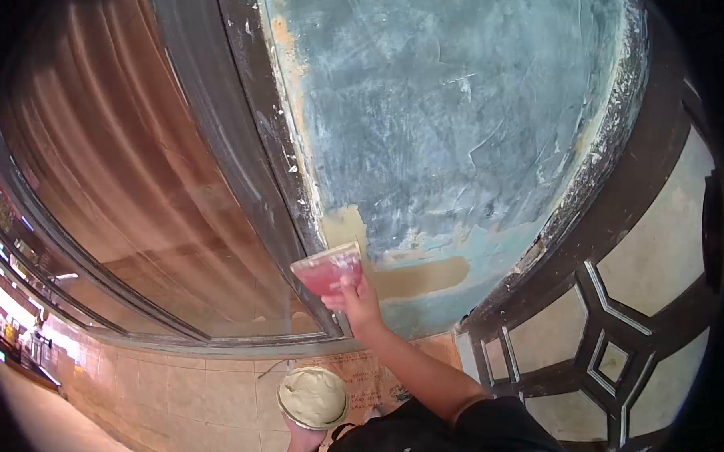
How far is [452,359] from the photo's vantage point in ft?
4.156

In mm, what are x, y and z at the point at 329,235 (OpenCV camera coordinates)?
(-56, 17, 426)

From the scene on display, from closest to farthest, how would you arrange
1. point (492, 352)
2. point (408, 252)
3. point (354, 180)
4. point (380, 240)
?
point (354, 180), point (380, 240), point (408, 252), point (492, 352)

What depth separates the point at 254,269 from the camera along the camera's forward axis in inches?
40.81

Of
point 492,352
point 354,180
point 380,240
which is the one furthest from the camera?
point 492,352

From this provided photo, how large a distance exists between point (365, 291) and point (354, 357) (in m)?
1.076

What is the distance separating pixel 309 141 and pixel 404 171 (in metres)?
0.141

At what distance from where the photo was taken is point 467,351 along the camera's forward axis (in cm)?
119.3

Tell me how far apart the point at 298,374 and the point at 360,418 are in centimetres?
91.2

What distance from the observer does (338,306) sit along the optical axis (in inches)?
17.77

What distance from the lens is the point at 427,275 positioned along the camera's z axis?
24.86 inches

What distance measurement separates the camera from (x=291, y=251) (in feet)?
1.521

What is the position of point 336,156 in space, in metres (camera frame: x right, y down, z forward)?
(-0.032, -0.089, 0.303)

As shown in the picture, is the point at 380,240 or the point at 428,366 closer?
the point at 428,366

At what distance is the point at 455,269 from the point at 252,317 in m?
1.285

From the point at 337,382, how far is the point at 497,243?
50.9 centimetres

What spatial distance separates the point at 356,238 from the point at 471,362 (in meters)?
1.237

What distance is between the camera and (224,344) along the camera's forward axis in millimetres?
954

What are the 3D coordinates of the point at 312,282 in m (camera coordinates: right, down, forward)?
(-0.090, 0.103, 0.436)

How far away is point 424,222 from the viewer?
44.3 cm

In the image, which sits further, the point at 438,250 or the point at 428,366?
the point at 438,250

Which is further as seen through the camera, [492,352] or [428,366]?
[492,352]

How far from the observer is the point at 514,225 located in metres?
0.511
